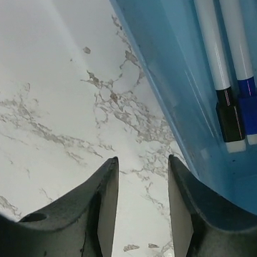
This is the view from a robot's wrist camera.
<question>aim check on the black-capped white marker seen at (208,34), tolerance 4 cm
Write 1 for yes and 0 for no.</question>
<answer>0</answer>
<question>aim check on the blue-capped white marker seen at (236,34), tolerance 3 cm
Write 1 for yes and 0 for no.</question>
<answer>0</answer>
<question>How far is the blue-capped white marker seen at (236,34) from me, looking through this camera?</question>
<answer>about 15.3 cm</answer>
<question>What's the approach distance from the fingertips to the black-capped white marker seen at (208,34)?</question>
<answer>about 5.9 cm</answer>
